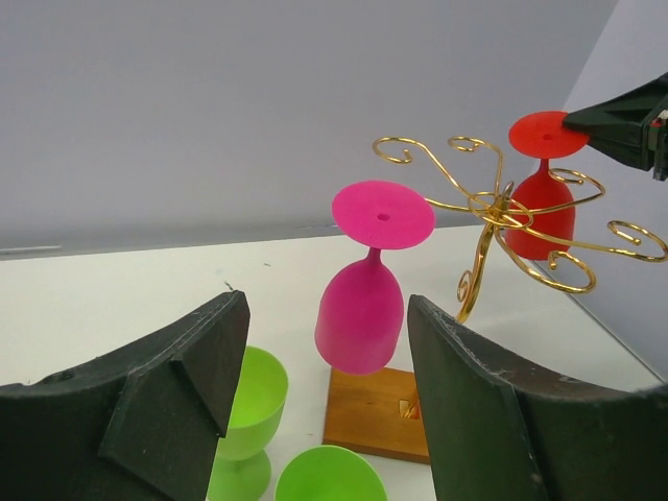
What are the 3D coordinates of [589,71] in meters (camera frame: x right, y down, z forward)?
(0.516, -0.377, 0.831)

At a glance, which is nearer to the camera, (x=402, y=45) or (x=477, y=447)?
(x=477, y=447)

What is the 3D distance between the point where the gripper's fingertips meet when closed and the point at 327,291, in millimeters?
232

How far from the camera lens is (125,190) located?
2.235ft

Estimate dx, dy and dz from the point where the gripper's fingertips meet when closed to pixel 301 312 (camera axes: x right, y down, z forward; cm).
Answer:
(-5.6, 7.8, 51.6)

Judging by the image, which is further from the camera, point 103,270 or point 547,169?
point 103,270

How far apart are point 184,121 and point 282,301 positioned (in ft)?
1.071

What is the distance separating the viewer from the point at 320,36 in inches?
24.64

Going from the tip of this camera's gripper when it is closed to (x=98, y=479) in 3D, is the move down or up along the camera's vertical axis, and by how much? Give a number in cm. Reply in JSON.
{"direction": "down", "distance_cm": 2.0}

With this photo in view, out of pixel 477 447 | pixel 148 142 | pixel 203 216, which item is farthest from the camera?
pixel 203 216

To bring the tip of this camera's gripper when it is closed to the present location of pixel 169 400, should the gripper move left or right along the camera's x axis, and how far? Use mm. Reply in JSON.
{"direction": "left", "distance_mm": 30}

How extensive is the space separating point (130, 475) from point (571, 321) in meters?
0.851

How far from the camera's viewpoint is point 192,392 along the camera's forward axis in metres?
0.096

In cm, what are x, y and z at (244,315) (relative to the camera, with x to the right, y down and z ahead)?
(-3.4, 2.2, 14.8)

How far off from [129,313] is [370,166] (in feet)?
1.666

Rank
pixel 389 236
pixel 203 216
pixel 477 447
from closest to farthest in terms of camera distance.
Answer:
pixel 477 447 < pixel 389 236 < pixel 203 216

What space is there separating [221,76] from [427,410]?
627 mm

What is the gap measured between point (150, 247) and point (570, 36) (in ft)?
2.940

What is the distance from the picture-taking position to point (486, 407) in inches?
2.64

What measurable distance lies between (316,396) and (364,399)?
65 mm

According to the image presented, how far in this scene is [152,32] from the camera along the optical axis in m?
0.549

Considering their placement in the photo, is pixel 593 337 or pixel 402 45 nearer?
pixel 402 45

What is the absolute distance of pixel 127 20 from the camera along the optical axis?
1.742ft

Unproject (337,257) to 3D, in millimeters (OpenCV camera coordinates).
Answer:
(-2, 5, 803)

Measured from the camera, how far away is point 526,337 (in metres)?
0.710

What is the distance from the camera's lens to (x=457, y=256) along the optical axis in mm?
882

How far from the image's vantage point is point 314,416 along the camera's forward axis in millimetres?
521
